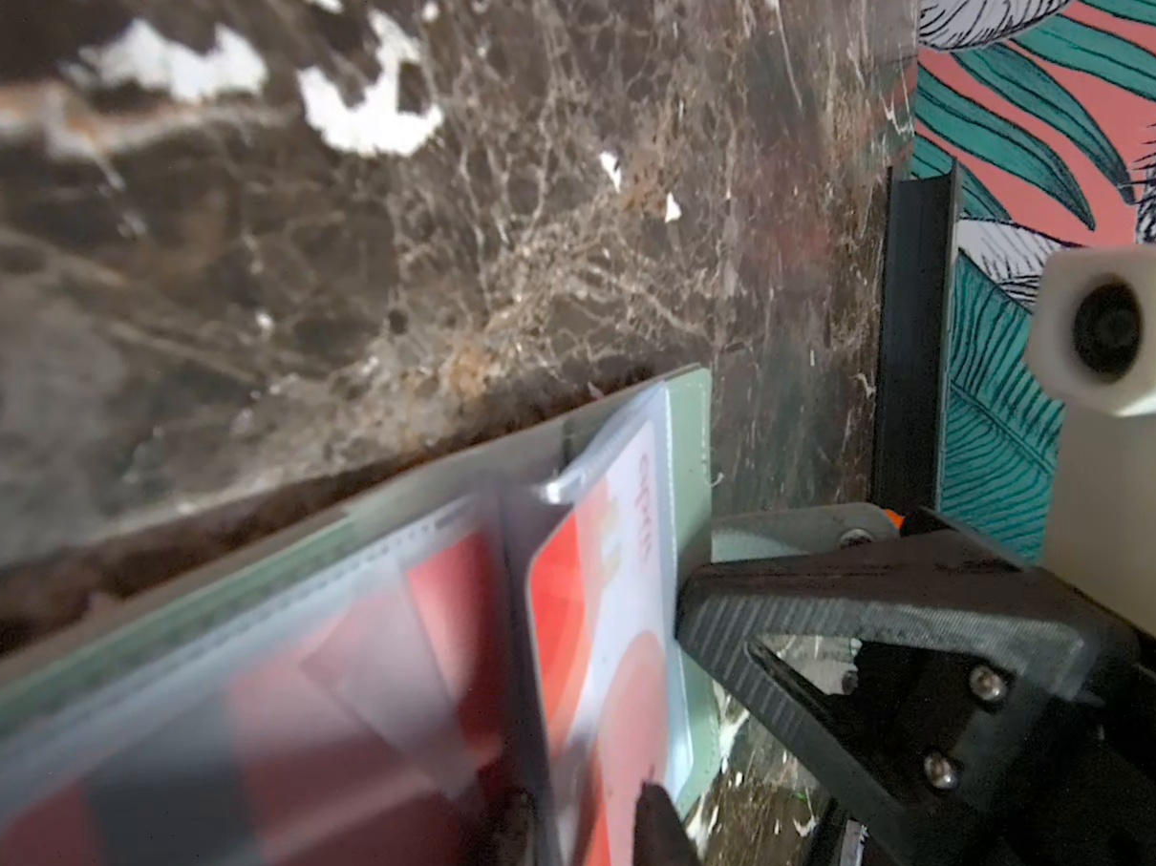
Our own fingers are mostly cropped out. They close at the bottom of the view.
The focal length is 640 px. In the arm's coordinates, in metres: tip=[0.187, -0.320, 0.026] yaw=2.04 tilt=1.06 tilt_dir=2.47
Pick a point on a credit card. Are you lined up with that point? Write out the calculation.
Credit card: pixel (603, 614)
Where the gripper would land if lowered vertically: (555, 820)
Gap right in the picture: about 0.017 m
Gap up in the picture: about 0.024 m
Picture right, in the arm's axes = (cos(yaw), sin(yaw)) = (cos(2.04), sin(2.04)) = (-0.452, 0.892)
Picture up, in the arm's axes = (-sin(yaw), cos(yaw)) = (-0.892, -0.452)
Move = gap right * picture right + gap up * picture up = 0.017 * (-0.452, 0.892) + 0.024 * (-0.892, -0.452) = (-0.029, 0.004) m
New position = tip + move = (0.187, -0.320) + (-0.029, 0.004) = (0.158, -0.316) m
Distance to move = sqrt((-0.029)^2 + 0.004^2) = 0.029 m
Lined up (within 0.02 m)? 0.029 >= 0.02, so no
